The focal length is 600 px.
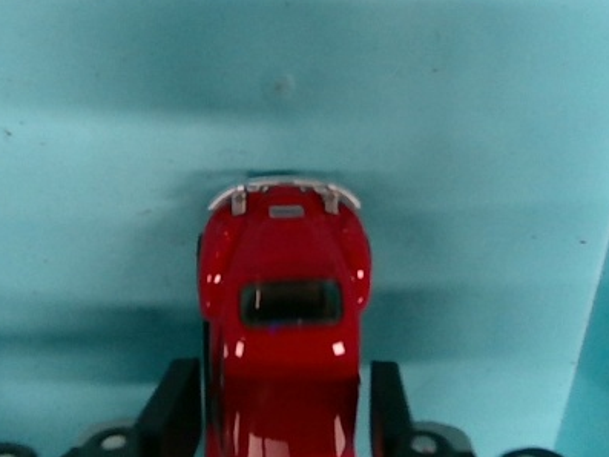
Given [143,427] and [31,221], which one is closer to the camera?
[143,427]

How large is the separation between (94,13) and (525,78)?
114 millimetres

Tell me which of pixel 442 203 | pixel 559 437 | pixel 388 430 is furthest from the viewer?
pixel 559 437

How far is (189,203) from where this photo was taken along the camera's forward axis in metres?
0.166

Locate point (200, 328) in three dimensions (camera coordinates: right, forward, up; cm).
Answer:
(-3.2, 18.6, -3.0)

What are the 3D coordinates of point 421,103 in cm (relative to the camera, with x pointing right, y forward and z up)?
(3.2, 16.0, 3.4)

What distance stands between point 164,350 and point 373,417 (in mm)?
76

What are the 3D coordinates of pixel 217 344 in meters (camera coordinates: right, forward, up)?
(-0.021, 0.144, -0.027)

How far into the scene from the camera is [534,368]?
8.23 inches

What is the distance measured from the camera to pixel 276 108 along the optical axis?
0.157m

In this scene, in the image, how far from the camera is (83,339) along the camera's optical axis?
0.599 feet

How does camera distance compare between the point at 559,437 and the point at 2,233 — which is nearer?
the point at 2,233

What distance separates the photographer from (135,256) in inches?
6.78

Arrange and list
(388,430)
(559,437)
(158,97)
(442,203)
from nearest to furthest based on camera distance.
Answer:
(388,430)
(158,97)
(442,203)
(559,437)

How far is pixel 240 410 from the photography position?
0.138 meters

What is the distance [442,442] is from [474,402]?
0.334 feet

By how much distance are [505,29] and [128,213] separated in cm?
11.4

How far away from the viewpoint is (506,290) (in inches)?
7.58

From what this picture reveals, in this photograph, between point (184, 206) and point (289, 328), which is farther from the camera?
point (184, 206)

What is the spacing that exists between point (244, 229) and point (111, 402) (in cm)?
8.6

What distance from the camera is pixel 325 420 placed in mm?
138

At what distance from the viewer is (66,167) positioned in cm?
15.8

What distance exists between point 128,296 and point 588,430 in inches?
6.28
